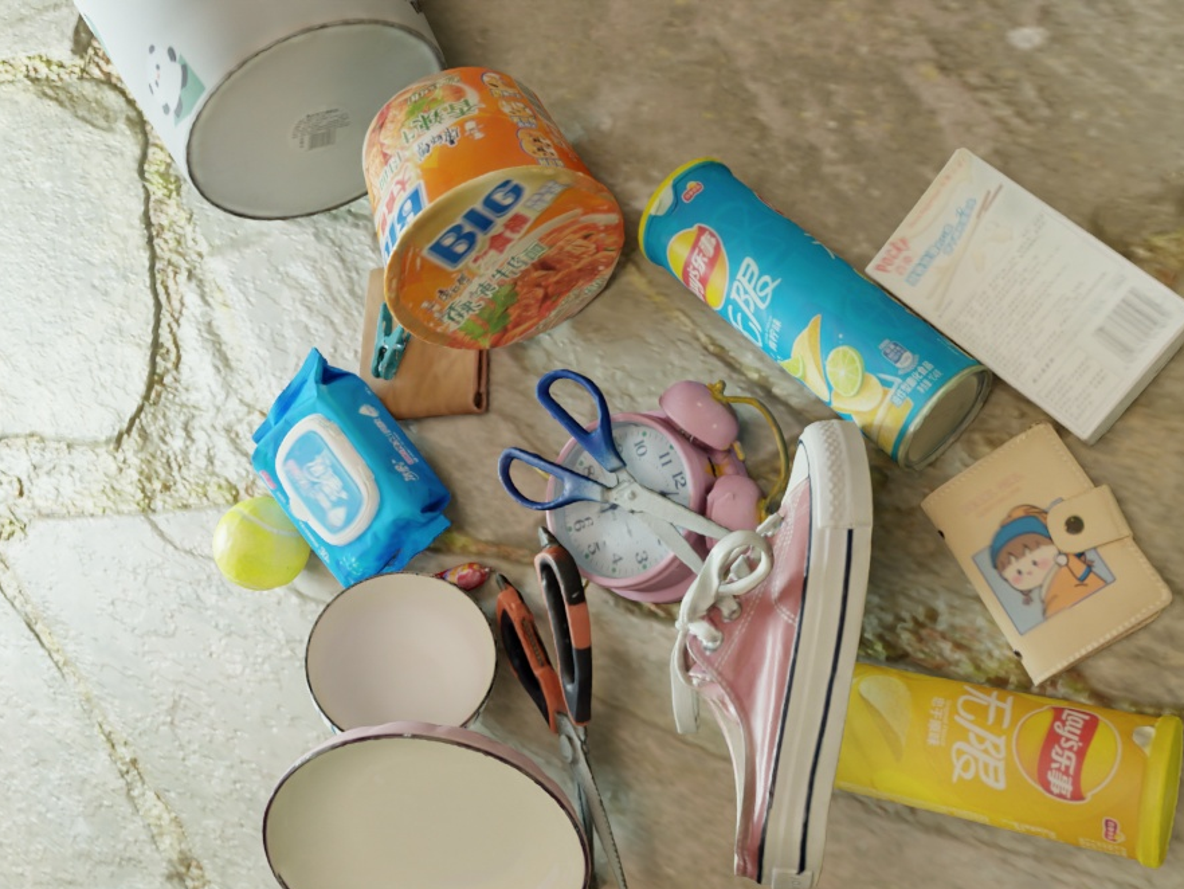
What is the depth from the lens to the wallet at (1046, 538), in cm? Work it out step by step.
Edge pixels: (985, 454), (1108, 645)
Real span parallel to the image plane ≈ 11.7 cm
Span in the image = √((1108 - 985)² + (645 - 454)²) = 227 px
Focal length ≈ 1230 px
Depth = focal length × real span / span in the image = 1230 × 11.7 / 227 = 63.4 cm
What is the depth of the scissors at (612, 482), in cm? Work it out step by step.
Edge pixels: (499, 458), (702, 560)
Real span parallel to the image plane ≈ 12.8 cm
Span in the image = √((702 - 499)² + (560 - 458)²) = 227 px
Depth = focal length × real span / span in the image = 1230 × 12.8 / 227 = 69.4 cm
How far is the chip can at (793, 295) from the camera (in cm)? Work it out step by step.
Edge pixels: (657, 186), (962, 431)
Real span parallel to the image plane ≈ 21.8 cm
Span in the image = √((962 - 657)² + (431 - 186)²) = 391 px
Depth = focal length × real span / span in the image = 1230 × 21.8 / 391 = 68.6 cm
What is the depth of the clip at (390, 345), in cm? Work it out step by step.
Edge pixels: (386, 304), (376, 378)
Real span parallel to the image plane ≈ 5.0 cm
Span in the image = √((386 - 376)² + (378 - 304)²) = 75 px
Depth = focal length × real span / span in the image = 1230 × 5.0 / 75 = 82.0 cm
